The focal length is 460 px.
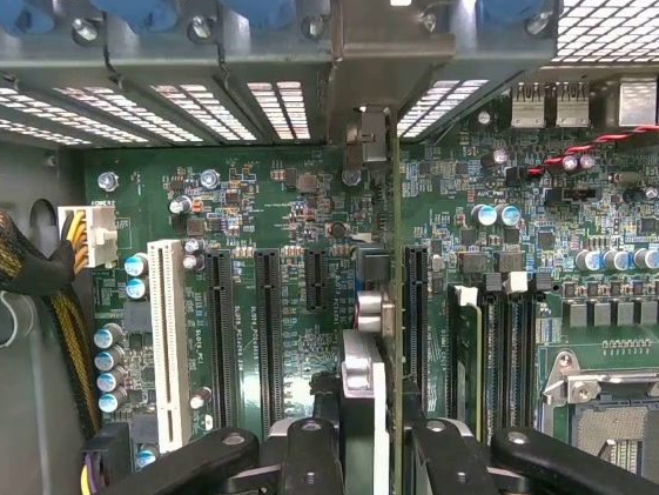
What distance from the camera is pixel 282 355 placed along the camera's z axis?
198 mm

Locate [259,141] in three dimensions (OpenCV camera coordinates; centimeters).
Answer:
(-2.7, -4.1, 18.1)

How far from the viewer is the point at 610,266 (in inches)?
7.61

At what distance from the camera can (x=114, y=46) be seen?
0.272ft

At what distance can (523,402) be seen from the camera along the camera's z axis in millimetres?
199

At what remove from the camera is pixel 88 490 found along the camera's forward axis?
0.561 feet

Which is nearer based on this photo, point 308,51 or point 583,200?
point 308,51

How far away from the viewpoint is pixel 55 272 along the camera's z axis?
0.467 ft

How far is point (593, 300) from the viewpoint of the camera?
197 millimetres

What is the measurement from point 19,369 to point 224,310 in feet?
0.242

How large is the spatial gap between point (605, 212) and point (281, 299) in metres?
0.144

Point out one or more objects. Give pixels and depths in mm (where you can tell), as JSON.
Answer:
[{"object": "thin dark gpu card", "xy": [367, 387]}, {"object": "green motherboard", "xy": [274, 205], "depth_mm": 193}]

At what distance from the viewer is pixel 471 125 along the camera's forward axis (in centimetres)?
18.7

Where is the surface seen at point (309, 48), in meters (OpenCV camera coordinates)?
(-0.004, -0.036, 0.084)

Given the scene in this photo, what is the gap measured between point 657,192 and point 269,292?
169 millimetres

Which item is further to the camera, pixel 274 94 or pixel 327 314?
pixel 327 314

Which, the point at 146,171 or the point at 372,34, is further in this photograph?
the point at 146,171

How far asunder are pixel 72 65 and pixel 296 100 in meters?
0.050
